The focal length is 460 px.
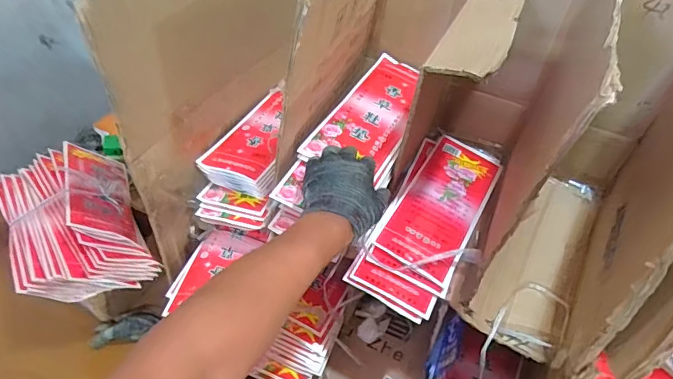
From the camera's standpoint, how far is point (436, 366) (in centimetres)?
74.2

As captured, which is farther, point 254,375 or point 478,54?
point 254,375

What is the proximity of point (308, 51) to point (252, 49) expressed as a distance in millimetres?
264

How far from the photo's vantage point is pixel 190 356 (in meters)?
0.320

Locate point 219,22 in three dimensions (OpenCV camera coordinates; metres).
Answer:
(-0.174, -0.245, 0.685)

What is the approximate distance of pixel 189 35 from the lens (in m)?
0.637

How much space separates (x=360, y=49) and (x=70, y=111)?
46.85 inches

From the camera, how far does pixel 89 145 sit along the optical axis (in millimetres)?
1109

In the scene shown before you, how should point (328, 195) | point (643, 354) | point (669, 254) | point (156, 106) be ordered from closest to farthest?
point (669, 254), point (643, 354), point (328, 195), point (156, 106)

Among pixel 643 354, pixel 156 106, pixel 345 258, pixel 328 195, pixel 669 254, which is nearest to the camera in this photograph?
pixel 669 254

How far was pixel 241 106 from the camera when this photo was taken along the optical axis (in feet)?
2.693

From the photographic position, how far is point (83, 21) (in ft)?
1.542

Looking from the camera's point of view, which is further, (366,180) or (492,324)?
(492,324)

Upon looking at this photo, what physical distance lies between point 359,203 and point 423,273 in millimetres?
165

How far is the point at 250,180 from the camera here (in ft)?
2.367

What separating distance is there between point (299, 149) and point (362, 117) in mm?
124

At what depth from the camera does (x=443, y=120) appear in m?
0.885

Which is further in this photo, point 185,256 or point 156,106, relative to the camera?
point 185,256

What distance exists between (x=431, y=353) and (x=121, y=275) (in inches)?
20.25

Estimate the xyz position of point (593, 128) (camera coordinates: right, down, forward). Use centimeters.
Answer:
(41.9, -10.0, 78.7)

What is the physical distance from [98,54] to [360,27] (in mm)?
414

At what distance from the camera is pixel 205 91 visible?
2.347ft

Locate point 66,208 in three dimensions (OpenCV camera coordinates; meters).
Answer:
(-0.430, 0.031, 0.719)
